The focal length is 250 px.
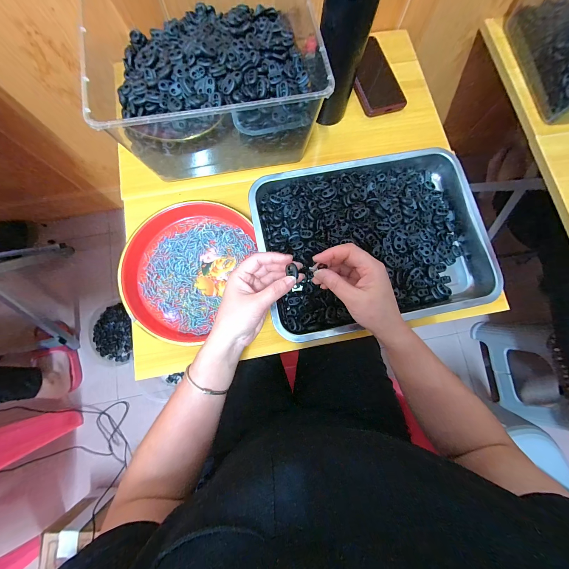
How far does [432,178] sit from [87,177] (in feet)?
3.213

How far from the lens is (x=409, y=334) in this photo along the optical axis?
29.4cm

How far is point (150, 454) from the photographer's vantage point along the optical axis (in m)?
0.276

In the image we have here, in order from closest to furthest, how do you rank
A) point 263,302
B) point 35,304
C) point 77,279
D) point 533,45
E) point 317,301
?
1. point 263,302
2. point 317,301
3. point 533,45
4. point 35,304
5. point 77,279

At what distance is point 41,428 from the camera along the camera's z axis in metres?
0.753

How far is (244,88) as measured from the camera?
33.1 cm

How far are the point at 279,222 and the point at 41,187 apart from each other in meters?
0.904

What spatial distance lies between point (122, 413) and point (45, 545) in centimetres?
32.0

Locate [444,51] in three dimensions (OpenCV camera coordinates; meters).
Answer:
(0.411, -0.599, 0.635)

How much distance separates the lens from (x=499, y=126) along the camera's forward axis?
2.918 feet

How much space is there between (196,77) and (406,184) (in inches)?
14.37

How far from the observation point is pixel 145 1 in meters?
0.447

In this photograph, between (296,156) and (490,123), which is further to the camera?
(490,123)

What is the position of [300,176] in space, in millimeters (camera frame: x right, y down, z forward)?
(27, -179, 409)

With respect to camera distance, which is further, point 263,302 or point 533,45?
point 533,45

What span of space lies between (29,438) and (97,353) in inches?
10.61

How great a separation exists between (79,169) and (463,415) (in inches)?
43.37

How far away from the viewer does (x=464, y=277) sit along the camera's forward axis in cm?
42.1

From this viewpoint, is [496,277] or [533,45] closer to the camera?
[496,277]

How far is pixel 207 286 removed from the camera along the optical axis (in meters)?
0.396

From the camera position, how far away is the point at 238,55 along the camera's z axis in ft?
1.125

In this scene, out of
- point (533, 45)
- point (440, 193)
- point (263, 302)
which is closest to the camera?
point (263, 302)

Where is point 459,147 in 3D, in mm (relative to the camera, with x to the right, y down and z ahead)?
(758, -596, 1071)
